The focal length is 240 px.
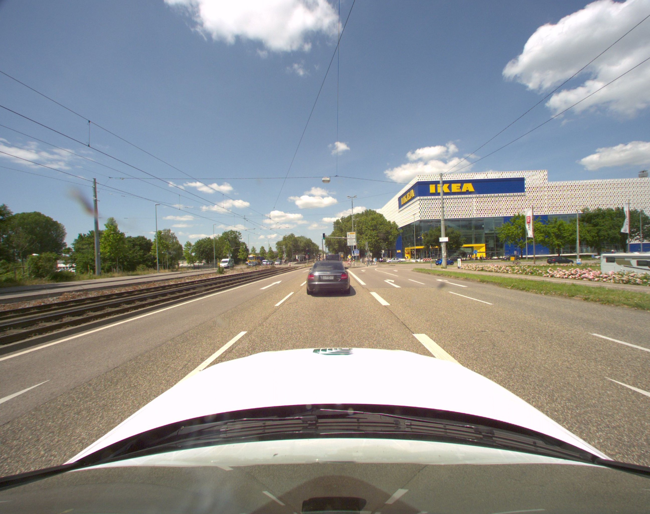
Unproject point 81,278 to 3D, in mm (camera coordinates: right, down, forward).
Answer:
(-27554, 2560, 27043)

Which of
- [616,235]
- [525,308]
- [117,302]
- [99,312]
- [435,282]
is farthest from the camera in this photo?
[616,235]

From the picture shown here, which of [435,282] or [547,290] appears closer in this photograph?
[547,290]

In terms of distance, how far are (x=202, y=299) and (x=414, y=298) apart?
7991mm

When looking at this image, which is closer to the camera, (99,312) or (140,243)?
(99,312)

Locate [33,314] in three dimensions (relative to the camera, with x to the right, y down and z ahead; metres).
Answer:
(-9.97, 1.95, 8.19)

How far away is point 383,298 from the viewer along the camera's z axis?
8878mm

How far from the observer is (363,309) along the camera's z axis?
7083 millimetres

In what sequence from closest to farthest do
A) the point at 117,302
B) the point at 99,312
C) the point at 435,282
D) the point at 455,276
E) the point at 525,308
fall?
1. the point at 525,308
2. the point at 99,312
3. the point at 117,302
4. the point at 435,282
5. the point at 455,276

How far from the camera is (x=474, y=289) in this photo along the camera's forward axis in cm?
1116

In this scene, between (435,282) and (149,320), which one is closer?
(149,320)

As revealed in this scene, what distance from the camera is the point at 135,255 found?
232ft

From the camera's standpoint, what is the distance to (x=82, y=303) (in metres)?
9.69

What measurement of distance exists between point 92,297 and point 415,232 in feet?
195

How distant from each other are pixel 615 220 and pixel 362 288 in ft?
342

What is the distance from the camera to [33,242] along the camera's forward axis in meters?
22.5

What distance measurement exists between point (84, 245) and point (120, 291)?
9363cm

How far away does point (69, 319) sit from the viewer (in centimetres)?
753

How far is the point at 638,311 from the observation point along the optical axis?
649 centimetres

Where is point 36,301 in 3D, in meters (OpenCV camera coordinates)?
(-12.64, 1.95, 10.51)

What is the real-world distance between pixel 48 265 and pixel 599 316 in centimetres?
3907

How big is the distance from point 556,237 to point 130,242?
425 ft

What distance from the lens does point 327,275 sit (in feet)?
31.1
